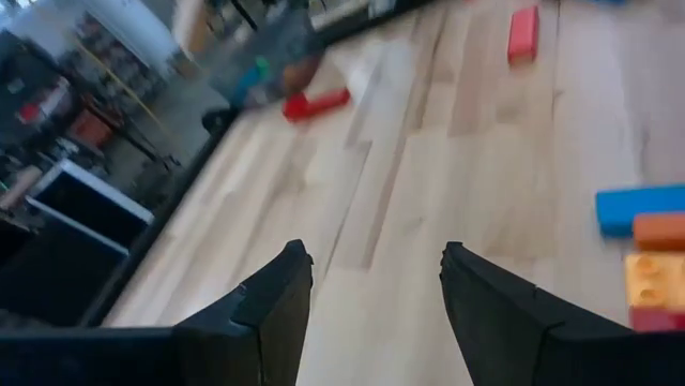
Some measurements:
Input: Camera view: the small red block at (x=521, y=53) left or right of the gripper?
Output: Right
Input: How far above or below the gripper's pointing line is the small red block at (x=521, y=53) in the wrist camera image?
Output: Up 7.2 cm
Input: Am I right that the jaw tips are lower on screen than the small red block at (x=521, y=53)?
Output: Yes
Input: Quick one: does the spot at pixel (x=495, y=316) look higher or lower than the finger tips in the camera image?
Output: Lower
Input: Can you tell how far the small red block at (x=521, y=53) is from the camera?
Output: 32.6 cm
